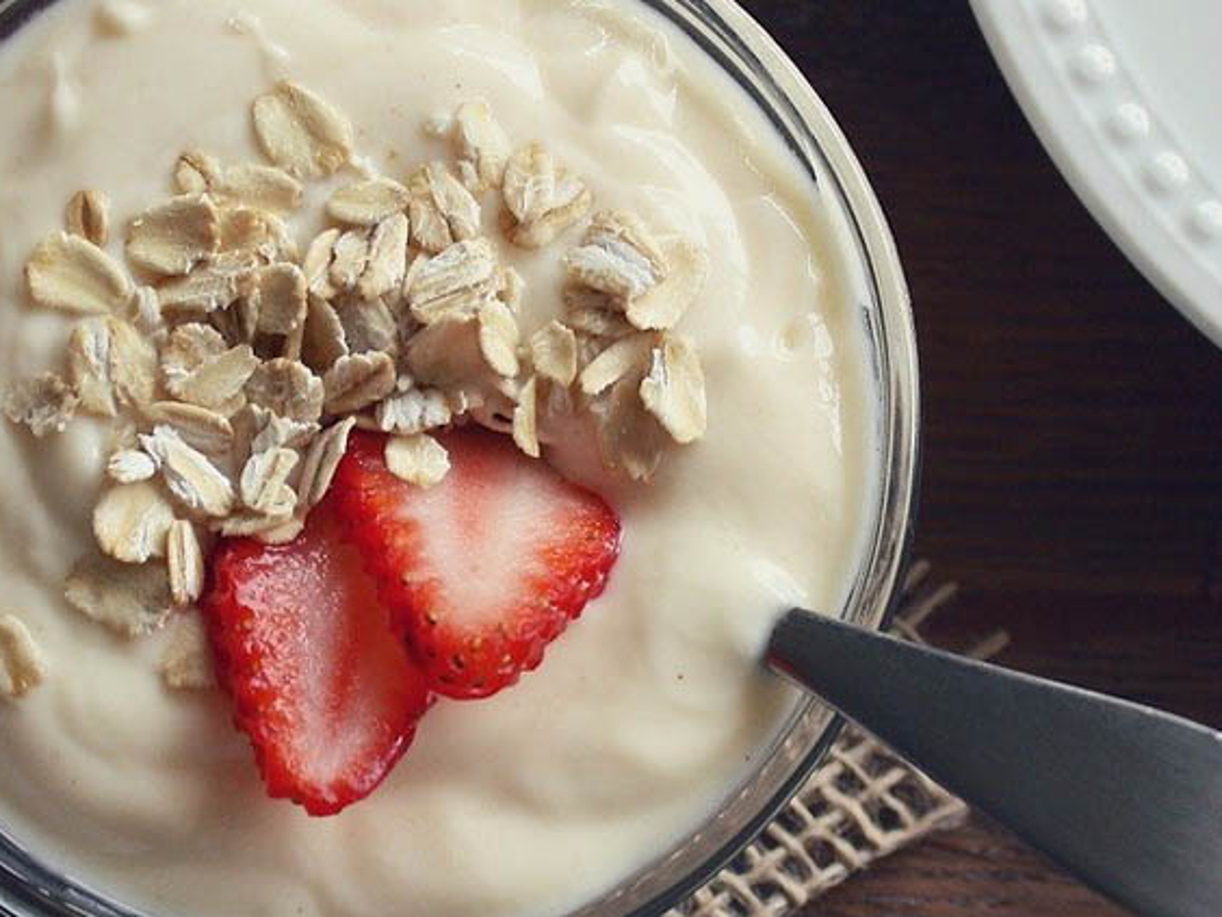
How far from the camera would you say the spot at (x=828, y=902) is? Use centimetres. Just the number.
42.3
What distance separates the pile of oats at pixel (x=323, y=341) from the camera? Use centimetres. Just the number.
36.3
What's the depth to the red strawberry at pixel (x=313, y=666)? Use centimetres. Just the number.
35.7
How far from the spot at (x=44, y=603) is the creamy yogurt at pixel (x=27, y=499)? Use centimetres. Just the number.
1.2
